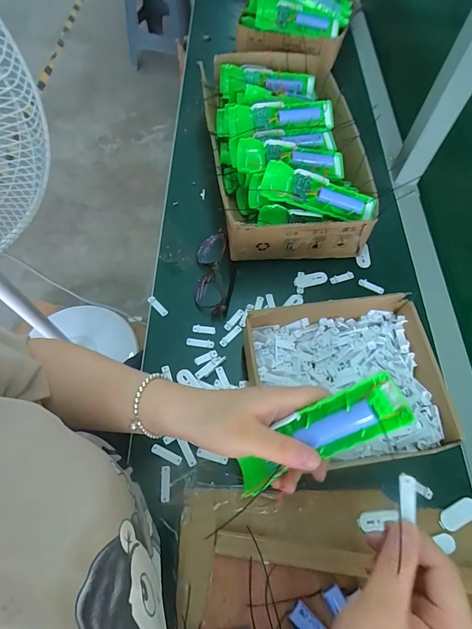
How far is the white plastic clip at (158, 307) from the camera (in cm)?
51.0
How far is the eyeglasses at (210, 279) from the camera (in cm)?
52.5
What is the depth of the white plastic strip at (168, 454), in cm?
41.7
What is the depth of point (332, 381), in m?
0.394
